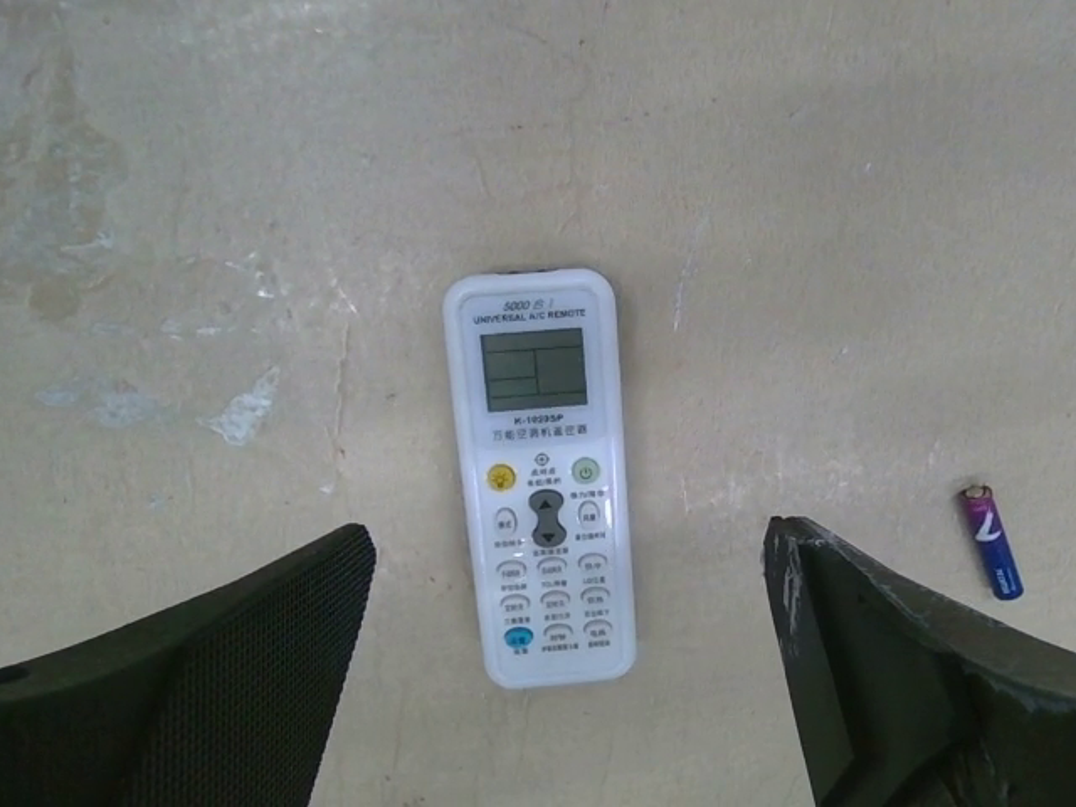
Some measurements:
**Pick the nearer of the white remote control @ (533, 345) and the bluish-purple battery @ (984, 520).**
the white remote control

